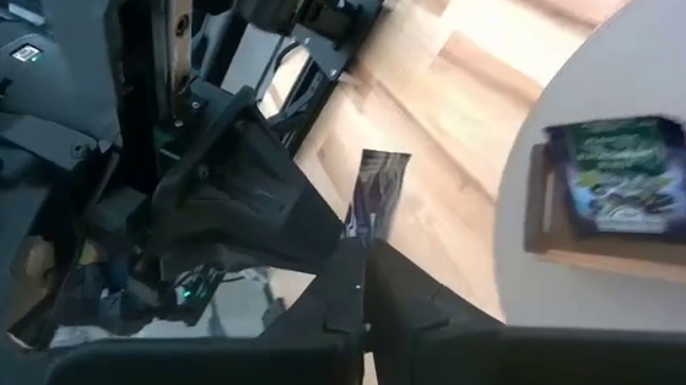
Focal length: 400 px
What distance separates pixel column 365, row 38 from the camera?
around 51 centimeters
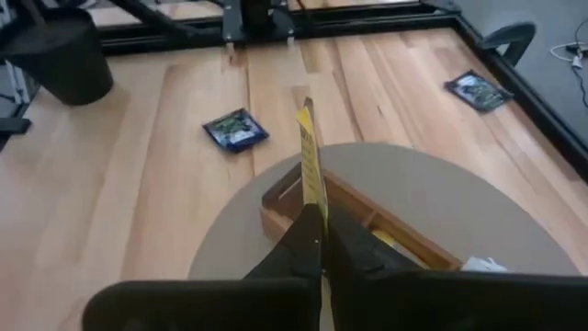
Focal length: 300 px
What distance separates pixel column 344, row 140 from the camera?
around 39 centimeters
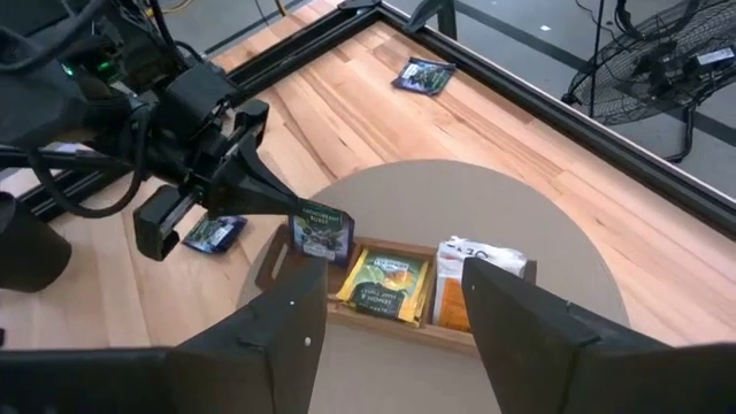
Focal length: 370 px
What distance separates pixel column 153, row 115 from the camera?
around 28 centimeters
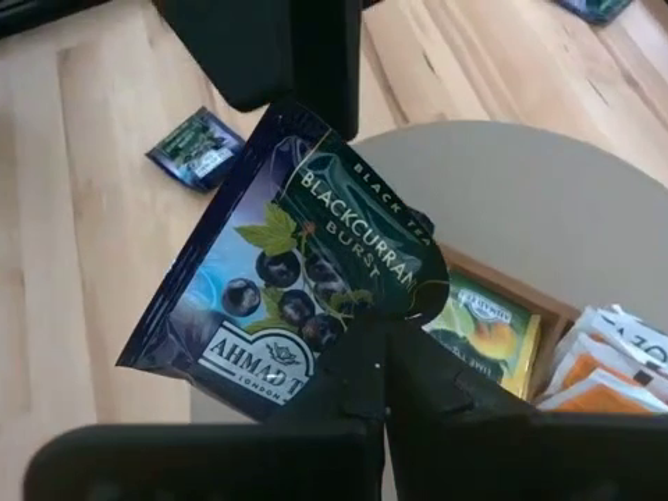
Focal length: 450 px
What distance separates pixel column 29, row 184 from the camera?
around 39 centimeters
